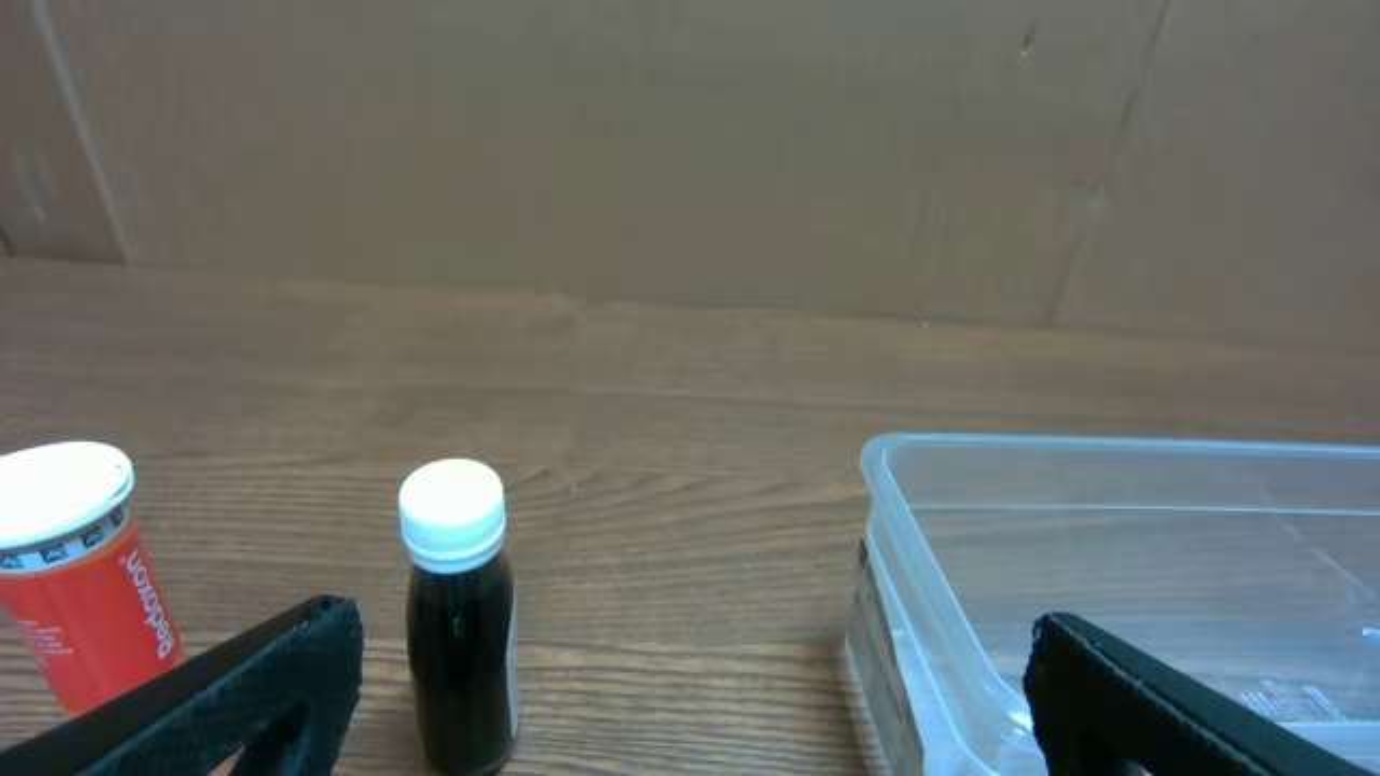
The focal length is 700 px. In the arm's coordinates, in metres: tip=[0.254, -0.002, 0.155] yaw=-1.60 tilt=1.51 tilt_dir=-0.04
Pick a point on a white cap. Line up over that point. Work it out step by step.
White cap: pixel (453, 514)
Where the gripper would land: below the picture
Gap right in the picture ≈ -0.061 m
Gap up in the picture ≈ 0.086 m
Picture right, in the arm's axes = (cos(yaw), sin(yaw)) = (cos(-1.60), sin(-1.60)) = (-0.029, -1.000)
Picture up, in the arm's axes = (-sin(yaw), cos(yaw)) = (1.000, -0.029)
Move = gap right × picture right + gap up × picture up = -0.061 × (-0.029, -1.000) + 0.086 × (1.000, -0.029) = (0.088, 0.059) m
Goal = tip + move = (0.254, -0.002) + (0.088, 0.059) = (0.342, 0.057) m
Distance to move = √(0.088² + 0.059²) = 0.106 m
Lined up before the move (within 0.02 m)? 0.106 ≥ 0.02, so no
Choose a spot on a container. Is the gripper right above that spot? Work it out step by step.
Container: pixel (1199, 542)
Where the gripper would land: below the picture
Gap right in the picture ≈ 0.276 m
Gap up in the picture ≈ 0.204 m
Picture right, in the arm's axes = (cos(yaw), sin(yaw)) = (cos(-1.60), sin(-1.60)) = (-0.029, -1.000)
Picture up, in the arm's axes = (-sin(yaw), cos(yaw)) = (1.000, -0.029)
Move = gap right × picture right + gap up × picture up = 0.276 × (-0.029, -1.000) + 0.204 × (1.000, -0.029) = (0.196, -0.282) m
Goal = tip + move = (0.254, -0.002) + (0.196, -0.282) = (0.450, -0.284) m
Distance to move = √(0.196² + (-0.282)²) = 0.343 m
Lined up (within 0.02 m)? 0.343 ≥ 0.02, so no
